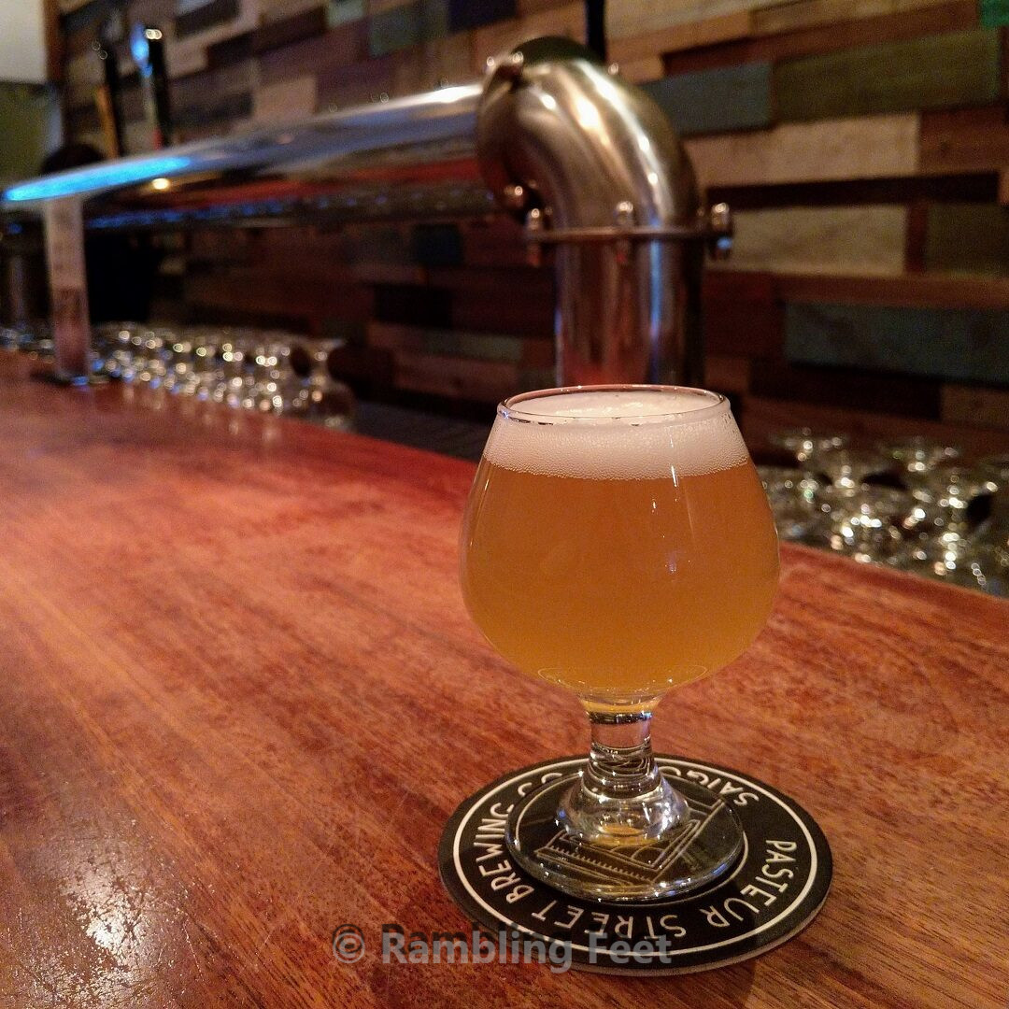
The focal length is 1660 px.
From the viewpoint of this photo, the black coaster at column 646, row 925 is 430 millimetres away.
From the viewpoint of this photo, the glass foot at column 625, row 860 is 448 millimetres away.
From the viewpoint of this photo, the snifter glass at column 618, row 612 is 435 millimetres away.
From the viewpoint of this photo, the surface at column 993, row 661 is 551 millimetres away.
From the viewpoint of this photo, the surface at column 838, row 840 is 458 millimetres away.
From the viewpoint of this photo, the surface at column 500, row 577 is 448 millimetres away.
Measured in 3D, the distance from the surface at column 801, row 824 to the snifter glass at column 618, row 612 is 85 millimetres.
